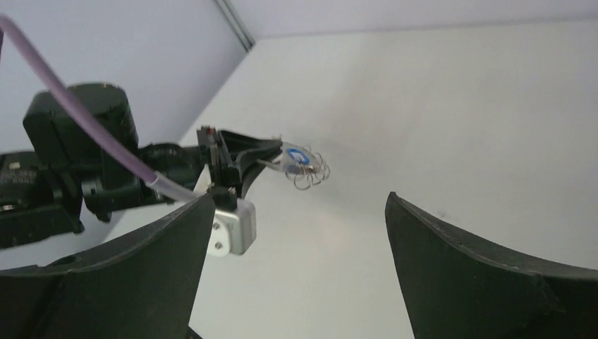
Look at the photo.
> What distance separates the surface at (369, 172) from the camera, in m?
0.497 metres.
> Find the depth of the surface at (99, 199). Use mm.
270 millimetres.
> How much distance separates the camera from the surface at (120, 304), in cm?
7.3 centimetres.
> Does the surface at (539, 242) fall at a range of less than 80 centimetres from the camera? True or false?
True.
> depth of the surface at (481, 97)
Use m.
0.488 metres.
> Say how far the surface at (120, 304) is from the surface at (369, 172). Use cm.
45.2 centimetres.
